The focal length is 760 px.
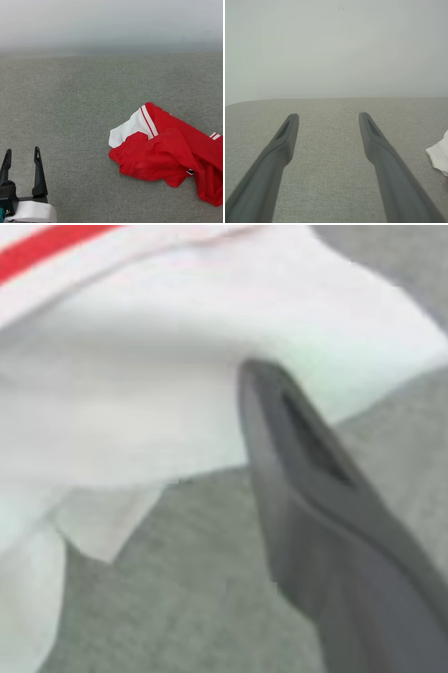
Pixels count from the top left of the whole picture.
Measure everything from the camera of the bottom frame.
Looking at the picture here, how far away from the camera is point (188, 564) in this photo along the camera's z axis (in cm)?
15.3

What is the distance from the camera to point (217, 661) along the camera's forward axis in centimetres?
15.7

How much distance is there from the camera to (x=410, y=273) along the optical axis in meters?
0.165

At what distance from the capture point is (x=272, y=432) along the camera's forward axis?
3.73 inches

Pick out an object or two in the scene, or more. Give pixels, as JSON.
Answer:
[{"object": "white sleeve", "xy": [171, 381]}]

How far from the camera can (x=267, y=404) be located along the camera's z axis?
0.099 meters

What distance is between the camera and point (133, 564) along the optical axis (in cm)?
15.0

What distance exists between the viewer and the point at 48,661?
0.481ft

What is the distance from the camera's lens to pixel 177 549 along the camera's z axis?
152 mm
